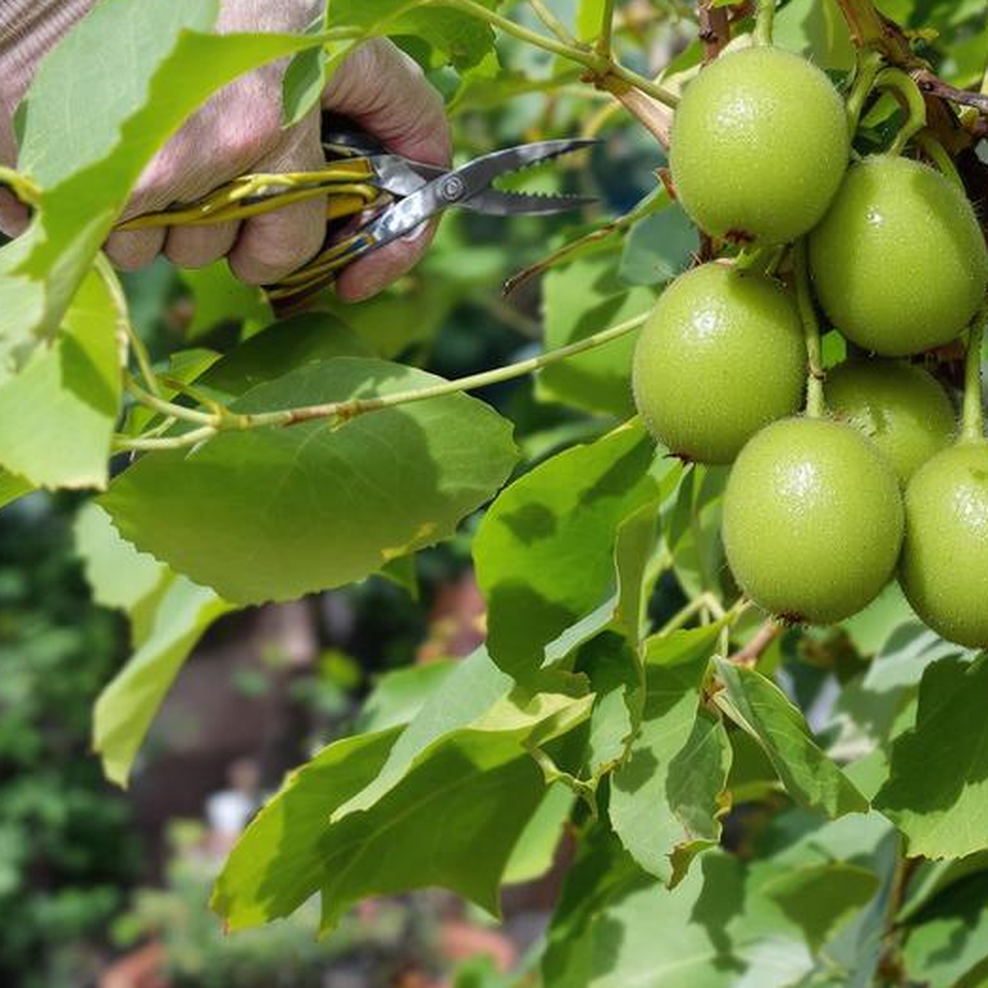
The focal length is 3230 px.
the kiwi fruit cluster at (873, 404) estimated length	18 cm
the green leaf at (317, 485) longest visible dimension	12 cm
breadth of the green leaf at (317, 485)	7 cm
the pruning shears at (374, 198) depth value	106 cm
